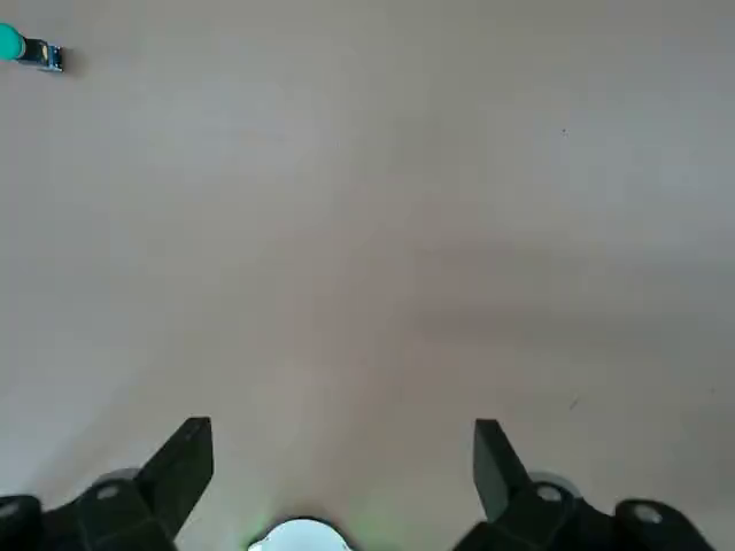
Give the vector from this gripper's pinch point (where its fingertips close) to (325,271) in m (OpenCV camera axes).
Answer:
(-0.054, -0.065, 0.477)

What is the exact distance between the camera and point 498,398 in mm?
668

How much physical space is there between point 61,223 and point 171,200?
0.166 meters

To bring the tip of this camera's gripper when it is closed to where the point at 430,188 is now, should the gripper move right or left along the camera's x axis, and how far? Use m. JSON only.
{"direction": "right", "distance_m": 0.090}

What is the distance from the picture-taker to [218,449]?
698mm

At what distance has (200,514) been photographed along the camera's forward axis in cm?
72.5

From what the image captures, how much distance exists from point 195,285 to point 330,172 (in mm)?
252

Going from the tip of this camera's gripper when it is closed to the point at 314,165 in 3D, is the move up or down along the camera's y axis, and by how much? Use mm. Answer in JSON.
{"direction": "up", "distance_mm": 207}

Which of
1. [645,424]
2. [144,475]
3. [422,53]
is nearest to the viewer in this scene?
[144,475]

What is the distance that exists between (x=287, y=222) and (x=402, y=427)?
1.159 ft

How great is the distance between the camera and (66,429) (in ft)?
2.291

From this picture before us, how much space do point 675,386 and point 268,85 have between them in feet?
2.373

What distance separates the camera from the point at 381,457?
69.4 cm

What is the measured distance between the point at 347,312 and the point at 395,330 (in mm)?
74

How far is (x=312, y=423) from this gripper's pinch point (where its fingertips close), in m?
0.559

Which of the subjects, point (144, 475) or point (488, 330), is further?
point (488, 330)

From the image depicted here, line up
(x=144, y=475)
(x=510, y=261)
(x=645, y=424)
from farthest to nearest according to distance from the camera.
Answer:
(x=645, y=424) → (x=510, y=261) → (x=144, y=475)

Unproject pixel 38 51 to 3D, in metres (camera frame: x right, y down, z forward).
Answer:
(-0.409, -0.285, 0.547)

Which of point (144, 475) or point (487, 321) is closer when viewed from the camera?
point (144, 475)

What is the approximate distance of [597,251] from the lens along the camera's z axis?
0.617 meters

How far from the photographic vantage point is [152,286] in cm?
64.4

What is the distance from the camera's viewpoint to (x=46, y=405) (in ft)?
2.264

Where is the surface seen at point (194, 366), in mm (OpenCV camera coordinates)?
(-263, 128, 669)

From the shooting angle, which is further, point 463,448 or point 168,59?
point 463,448

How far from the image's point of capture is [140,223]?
62.4 centimetres

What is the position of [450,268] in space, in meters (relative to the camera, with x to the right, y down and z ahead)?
(0.114, -0.019, 0.627)

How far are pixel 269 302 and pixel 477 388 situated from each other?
333mm
